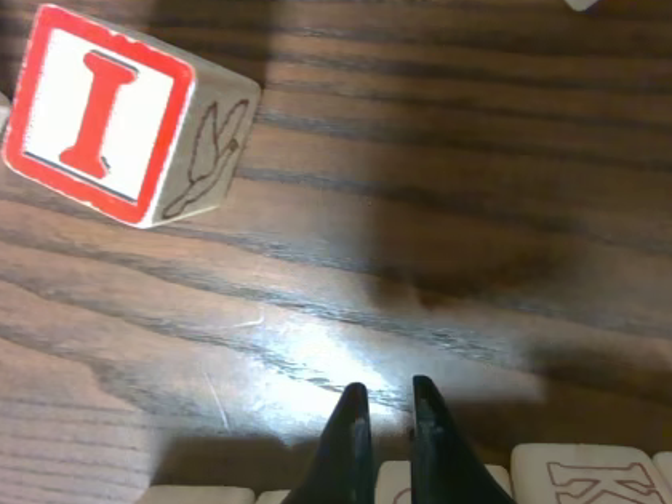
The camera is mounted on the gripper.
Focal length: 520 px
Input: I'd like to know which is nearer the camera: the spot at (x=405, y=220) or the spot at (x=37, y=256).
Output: spot at (x=405, y=220)
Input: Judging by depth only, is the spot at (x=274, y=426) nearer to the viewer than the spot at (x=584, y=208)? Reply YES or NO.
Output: NO
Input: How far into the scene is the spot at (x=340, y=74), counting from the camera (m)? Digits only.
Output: 0.109
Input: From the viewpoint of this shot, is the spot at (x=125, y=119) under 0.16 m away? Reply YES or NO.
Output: YES
